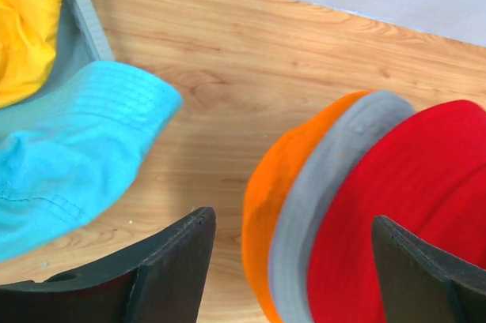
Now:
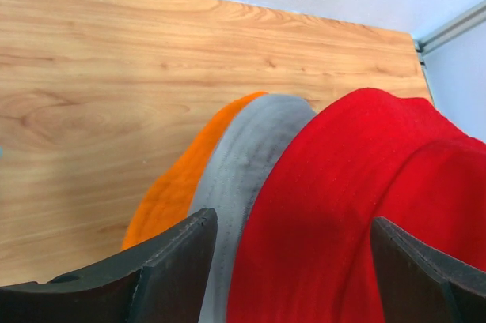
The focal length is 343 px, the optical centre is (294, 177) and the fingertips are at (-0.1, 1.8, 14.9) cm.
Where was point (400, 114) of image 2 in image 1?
[483, 128]
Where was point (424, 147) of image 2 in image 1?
out of view
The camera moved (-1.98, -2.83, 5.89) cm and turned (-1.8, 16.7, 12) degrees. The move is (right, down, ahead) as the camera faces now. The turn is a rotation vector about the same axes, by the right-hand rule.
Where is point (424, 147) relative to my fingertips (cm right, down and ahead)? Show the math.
Match in image 1: out of view, so can't triangulate
Depth ≈ 20.0 cm
Right of the camera = (x - centre x) * depth / focal length = (424 - 294) * 20.0 / 343 = 7.6 cm
Down from the camera = (y - centre y) * depth / focal length = (147 - 177) * 20.0 / 343 = -1.7 cm
Offset = (right, down, depth) - fingertips = (7.6, -1.7, 20.0) - (-0.1, 1.8, 14.9) = (7.7, -3.5, 5.1) cm
Would closing now pinch that exact spot? no
